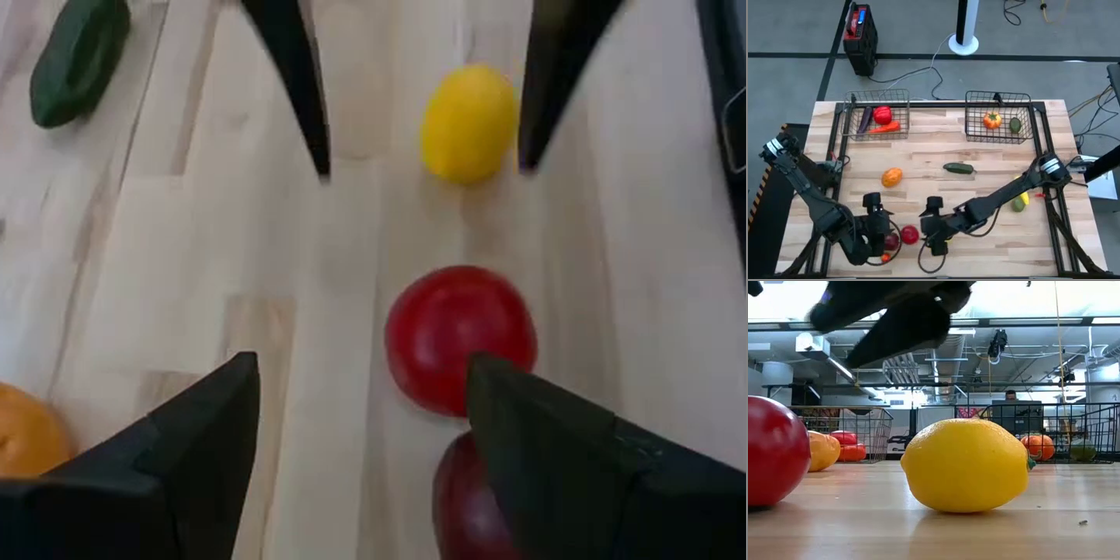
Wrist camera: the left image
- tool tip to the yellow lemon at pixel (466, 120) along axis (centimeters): 17.6
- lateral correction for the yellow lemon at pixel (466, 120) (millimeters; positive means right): +66
